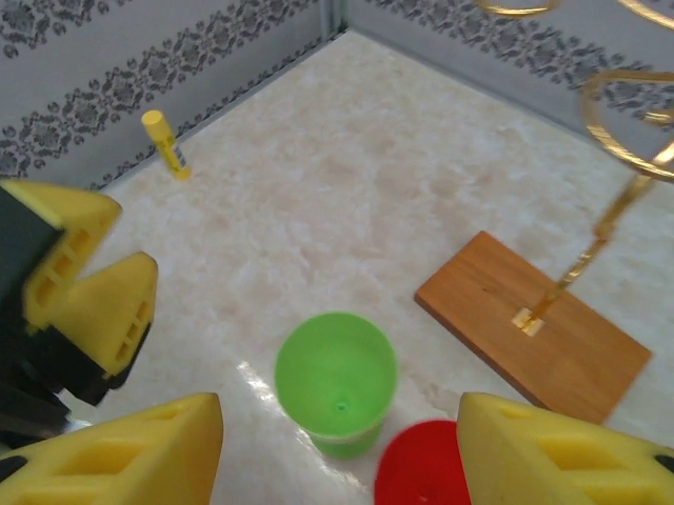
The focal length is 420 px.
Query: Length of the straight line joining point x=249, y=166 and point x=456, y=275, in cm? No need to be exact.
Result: Around 33 centimetres
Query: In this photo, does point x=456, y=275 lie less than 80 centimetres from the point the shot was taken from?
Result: Yes
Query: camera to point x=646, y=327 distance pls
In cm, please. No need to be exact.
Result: Around 44 centimetres
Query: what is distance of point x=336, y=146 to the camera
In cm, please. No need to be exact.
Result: Around 61 centimetres
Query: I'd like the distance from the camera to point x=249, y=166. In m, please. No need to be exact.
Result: Around 0.59 metres
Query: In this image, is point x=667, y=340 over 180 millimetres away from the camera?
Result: Yes
